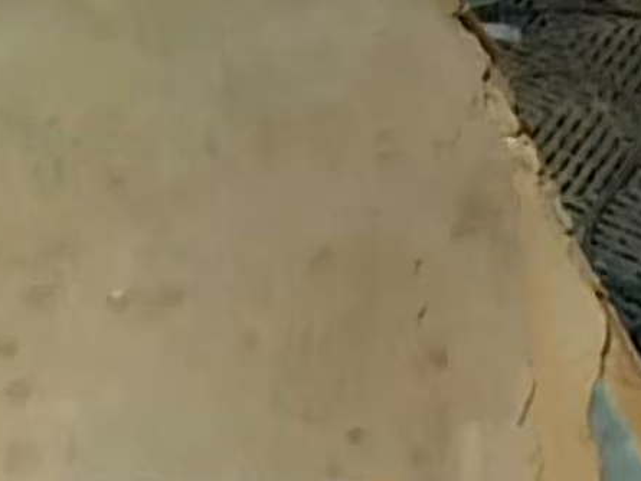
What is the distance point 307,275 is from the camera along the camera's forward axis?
62.6cm

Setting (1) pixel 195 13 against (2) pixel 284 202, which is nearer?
(2) pixel 284 202

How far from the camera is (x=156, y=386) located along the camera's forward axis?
1.872ft

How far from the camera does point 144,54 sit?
71.3 cm

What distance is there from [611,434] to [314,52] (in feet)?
1.124

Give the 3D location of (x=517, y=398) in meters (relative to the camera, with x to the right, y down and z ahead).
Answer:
(0.098, 0.079, 0.566)

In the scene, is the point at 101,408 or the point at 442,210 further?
the point at 442,210

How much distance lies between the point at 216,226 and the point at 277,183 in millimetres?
48

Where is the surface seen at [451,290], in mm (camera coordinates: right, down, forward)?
(72, 28, 620)

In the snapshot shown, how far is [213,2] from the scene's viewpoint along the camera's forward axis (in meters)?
0.798

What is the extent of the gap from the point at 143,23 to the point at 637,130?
1.268 m

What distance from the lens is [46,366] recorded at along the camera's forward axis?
574mm

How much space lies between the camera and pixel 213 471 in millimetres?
538

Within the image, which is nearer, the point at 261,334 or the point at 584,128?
the point at 261,334

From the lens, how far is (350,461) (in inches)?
21.48

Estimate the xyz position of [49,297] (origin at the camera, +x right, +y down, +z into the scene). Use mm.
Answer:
(-152, 32, 606)

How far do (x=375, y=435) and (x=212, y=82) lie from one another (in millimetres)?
283

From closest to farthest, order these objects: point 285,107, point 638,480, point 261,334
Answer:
point 638,480 < point 261,334 < point 285,107

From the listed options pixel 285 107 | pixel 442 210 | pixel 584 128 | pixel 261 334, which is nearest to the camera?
pixel 261 334

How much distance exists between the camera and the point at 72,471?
52.9 centimetres

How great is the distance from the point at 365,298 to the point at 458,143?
0.477 feet

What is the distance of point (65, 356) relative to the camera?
57.9 centimetres

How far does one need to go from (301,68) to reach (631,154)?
1.147 metres
